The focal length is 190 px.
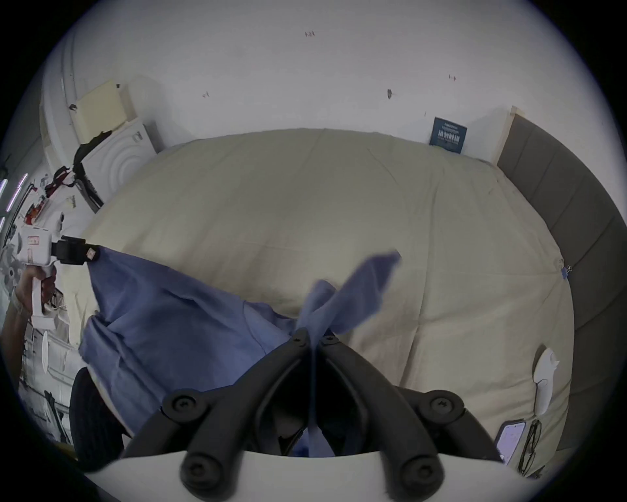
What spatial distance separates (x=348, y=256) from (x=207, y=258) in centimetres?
25.2

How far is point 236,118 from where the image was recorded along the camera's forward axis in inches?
31.54

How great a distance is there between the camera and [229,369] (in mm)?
192

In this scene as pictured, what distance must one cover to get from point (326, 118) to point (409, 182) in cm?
59.1

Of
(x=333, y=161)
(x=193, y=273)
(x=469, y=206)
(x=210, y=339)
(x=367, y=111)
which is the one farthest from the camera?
(x=367, y=111)

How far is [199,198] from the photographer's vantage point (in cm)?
42.7

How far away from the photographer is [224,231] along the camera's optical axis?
343 millimetres

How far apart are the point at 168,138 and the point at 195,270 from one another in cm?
144.7

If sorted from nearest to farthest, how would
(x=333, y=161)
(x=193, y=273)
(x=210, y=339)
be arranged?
(x=210, y=339)
(x=193, y=273)
(x=333, y=161)

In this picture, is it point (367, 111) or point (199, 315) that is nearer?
point (199, 315)

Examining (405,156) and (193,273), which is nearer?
(193,273)

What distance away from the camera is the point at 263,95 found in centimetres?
68.7

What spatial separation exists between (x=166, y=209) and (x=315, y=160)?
45.8 cm

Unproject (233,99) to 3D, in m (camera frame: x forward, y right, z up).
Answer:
(0.710, -0.430, 0.813)

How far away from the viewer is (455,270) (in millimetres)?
252

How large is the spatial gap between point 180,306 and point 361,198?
394mm

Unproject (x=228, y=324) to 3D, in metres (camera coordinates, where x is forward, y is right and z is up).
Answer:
(0.216, -0.113, -0.097)

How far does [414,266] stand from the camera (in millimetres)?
267

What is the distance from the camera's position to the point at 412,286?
0.816 feet

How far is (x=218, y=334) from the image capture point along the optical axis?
215 millimetres

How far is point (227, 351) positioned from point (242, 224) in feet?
0.782

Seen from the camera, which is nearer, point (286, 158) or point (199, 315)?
point (199, 315)

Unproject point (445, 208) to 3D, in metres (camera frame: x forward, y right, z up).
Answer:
(0.339, 0.293, 0.095)
